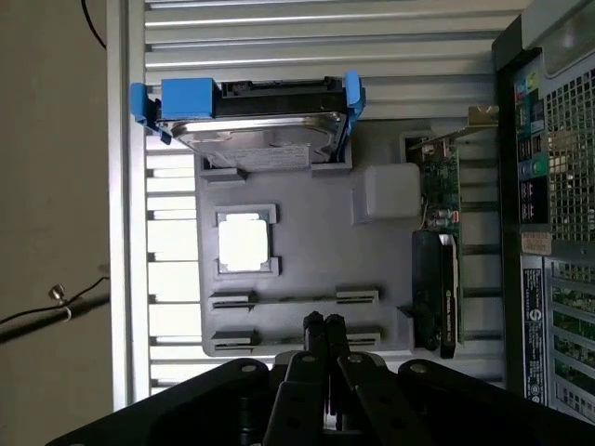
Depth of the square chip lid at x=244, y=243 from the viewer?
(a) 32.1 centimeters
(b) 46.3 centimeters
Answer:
(a)
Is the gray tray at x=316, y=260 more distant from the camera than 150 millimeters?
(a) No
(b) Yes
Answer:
(b)
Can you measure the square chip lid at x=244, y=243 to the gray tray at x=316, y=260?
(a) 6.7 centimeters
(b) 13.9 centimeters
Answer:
(a)
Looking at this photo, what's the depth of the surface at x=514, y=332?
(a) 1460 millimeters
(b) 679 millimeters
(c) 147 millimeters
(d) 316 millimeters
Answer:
(d)
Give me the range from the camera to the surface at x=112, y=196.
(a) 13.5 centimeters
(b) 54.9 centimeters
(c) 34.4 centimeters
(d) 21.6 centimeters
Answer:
(c)
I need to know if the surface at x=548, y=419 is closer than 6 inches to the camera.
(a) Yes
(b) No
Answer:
(a)
